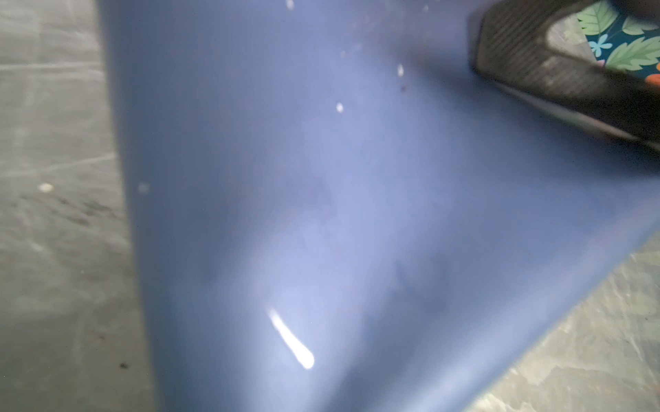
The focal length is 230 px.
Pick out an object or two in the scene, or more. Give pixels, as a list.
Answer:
- paper (321, 179)

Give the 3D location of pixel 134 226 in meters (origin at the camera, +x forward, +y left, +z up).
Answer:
(0.088, 0.070, -0.007)

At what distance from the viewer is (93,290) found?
0.079m

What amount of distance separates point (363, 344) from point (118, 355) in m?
0.086

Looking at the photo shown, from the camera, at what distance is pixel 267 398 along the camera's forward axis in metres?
0.080

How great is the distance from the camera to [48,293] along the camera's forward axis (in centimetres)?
7.5

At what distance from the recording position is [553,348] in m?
0.174

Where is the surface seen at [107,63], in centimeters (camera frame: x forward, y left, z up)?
(9.7, 8.9, 5.7)

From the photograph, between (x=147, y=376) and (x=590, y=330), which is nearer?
(x=147, y=376)

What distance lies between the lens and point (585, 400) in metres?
0.176

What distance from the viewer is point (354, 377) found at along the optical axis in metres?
0.069

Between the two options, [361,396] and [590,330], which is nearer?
[361,396]

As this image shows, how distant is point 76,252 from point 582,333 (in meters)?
0.340

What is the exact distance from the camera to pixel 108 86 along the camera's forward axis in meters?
0.095

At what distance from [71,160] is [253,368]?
0.318 feet

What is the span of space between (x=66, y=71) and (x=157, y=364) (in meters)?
0.111

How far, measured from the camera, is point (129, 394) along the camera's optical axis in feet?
0.253
